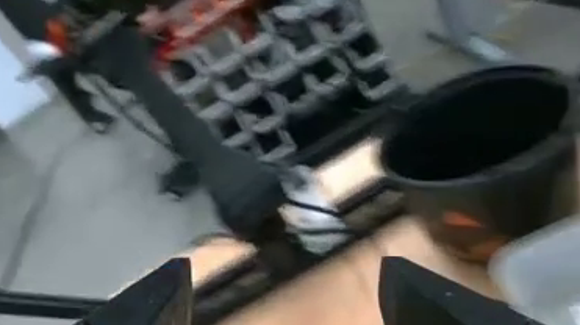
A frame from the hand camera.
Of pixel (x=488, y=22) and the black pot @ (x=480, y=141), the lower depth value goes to the black pot @ (x=480, y=141).
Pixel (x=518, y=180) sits 0.42 m from the camera.
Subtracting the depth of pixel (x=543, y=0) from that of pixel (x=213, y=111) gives -0.38 m.
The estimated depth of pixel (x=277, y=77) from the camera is 2.13 m.
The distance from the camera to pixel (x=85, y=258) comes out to 2.71 m.
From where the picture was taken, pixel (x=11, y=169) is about 4.74 m away.
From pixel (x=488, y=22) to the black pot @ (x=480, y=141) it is 2.34 m.
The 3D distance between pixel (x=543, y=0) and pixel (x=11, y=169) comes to 4.59 m.
